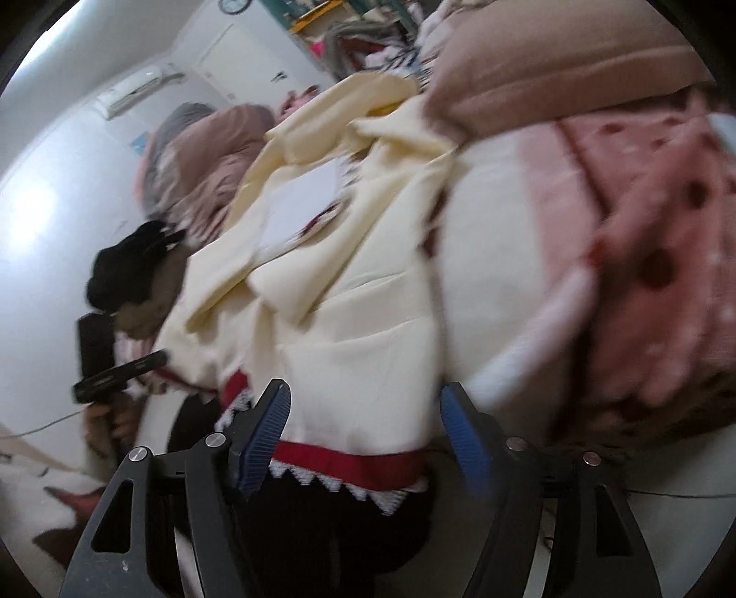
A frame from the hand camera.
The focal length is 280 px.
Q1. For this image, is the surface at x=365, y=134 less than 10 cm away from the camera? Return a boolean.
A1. False

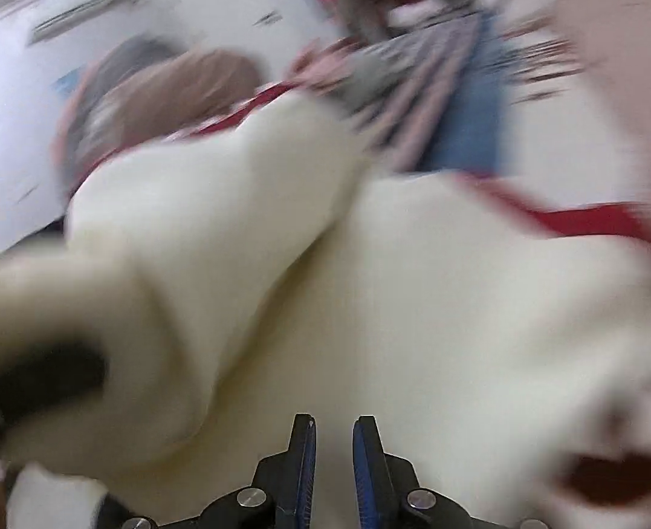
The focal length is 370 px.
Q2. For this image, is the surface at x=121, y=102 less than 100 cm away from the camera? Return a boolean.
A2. True

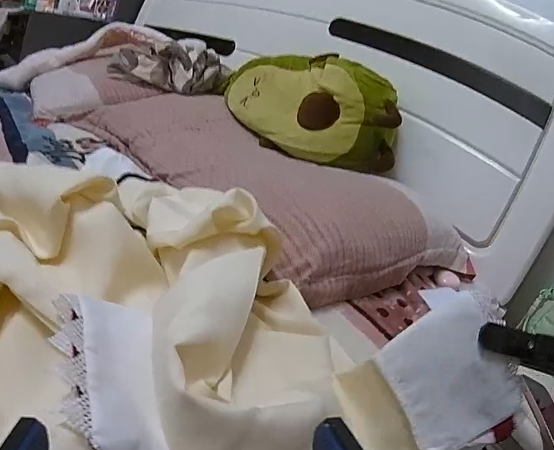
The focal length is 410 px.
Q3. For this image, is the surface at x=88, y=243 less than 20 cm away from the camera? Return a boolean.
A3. False

